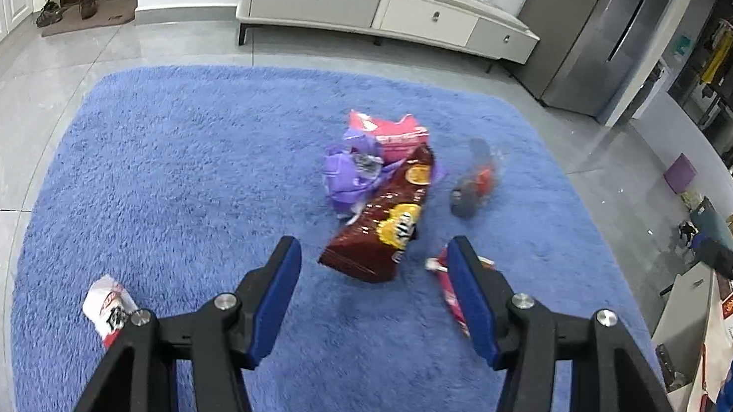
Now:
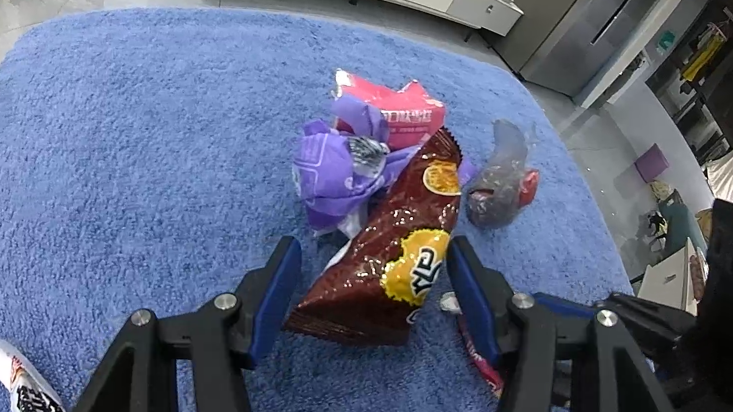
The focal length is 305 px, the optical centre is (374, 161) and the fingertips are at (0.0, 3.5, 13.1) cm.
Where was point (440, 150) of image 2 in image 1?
[420, 158]
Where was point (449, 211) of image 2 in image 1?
[421, 193]
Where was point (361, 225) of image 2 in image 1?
[364, 203]
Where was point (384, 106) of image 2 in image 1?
[383, 133]
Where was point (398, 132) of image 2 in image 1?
[393, 150]
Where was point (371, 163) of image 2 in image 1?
[370, 169]
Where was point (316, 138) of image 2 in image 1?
[334, 157]
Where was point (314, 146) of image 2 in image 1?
[334, 162]
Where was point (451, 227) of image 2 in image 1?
[422, 204]
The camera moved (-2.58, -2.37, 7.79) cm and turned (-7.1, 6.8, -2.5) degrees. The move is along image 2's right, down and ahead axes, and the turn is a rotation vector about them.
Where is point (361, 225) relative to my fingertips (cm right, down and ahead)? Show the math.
Match in image 1: (364, 203)
Lens distortion: small
Corrected for the turn = (364, 203) rotated by (7.1, -6.8, 2.5) degrees = (327, 164)
Parallax in y = 164 - 225 = -61 px
Pixels from centre = 164 - 161 = 3 px
Depth = (focal length · move down - pixels from centre · move ahead) / parallax = (305 · (-2.37) - 3 · 7.79) / (-61) = (-722.85 - 23.37) / (-61) = -746.22 / (-61) = 12.2 cm
Right of the camera = (x - centre x) · depth / focal length = (361 - 374) · 12.2 / 305 = -0.5 cm
Down from the camera = (y - centre y) · depth / focal length = (225 - 161) · 12.2 / 305 = 2.6 cm
From the fingertips = (right, down, depth) - fingertips = (-0.5, 2.6, 12.2) - (0.0, 3.5, 13.1) = (-0.5, -0.9, -0.9) cm
Between the fingers? maybe
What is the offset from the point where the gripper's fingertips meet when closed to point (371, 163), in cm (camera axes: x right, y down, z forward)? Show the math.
Match in image 1: (370, 169)
Lens distortion: small
Corrected for the turn = (370, 169) rotated by (7.1, -6.8, 2.5) degrees = (334, 130)
Parallax in x = 334 - 371 = -37 px
Pixels from centre = 334 - 374 = -40 px
Depth = (focal length · move right - pixels from centre · move ahead) / parallax = (305 · (-2.58) - (-40) · 7.79) / (-37) = (-786.9 - (-311.6)) / (-37) = -475.3 / (-37) = 12.8 cm
Right of the camera = (x - centre x) · depth / focal length = (371 - 374) · 12.8 / 305 = -0.1 cm
Down from the camera = (y - centre y) · depth / focal length = (163 - 161) · 12.8 / 305 = 0.1 cm
From the fingertips = (right, down, depth) - fingertips = (-0.1, 0.1, 12.8) - (0.0, 3.5, 13.1) = (-0.1, -3.4, -0.3) cm
Between the fingers? no
